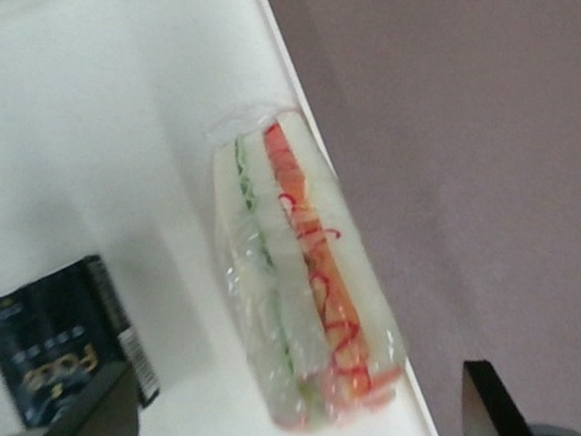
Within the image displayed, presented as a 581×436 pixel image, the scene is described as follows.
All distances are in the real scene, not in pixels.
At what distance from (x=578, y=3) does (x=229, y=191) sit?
8.40 inches

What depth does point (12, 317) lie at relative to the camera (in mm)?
264

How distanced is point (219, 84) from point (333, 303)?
4.96 inches

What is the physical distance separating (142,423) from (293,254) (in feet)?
0.391

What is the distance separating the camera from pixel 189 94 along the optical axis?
0.288m

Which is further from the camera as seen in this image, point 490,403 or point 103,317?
point 103,317

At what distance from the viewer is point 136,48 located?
0.289 m

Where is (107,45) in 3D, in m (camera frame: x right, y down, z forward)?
(-0.094, -0.089, 0.290)

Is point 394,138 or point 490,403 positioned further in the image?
point 394,138

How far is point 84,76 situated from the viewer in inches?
11.42

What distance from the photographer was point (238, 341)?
11.30 inches

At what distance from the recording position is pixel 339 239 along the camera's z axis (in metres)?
0.257

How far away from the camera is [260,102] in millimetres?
287

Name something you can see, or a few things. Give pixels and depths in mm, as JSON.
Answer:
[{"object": "small black packet", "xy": [60, 341], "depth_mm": 262}, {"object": "sandwich", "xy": [306, 278], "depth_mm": 248}, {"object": "tray", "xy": [45, 118], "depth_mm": 291}]

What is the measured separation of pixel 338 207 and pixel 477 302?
0.299ft

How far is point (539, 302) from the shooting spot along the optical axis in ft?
0.934

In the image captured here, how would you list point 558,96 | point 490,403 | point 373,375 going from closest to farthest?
point 490,403
point 373,375
point 558,96

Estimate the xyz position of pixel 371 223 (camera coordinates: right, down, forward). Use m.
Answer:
(0.042, 0.003, 0.287)
